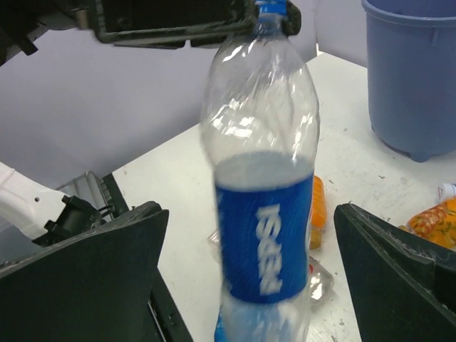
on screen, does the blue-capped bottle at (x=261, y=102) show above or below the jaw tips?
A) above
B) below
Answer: A
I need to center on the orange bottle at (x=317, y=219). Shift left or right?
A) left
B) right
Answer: B
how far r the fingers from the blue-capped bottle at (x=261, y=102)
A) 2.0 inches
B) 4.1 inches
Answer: A
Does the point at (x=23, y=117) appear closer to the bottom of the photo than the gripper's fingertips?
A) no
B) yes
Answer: A
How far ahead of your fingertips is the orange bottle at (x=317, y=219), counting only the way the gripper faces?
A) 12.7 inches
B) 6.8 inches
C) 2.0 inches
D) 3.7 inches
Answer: B
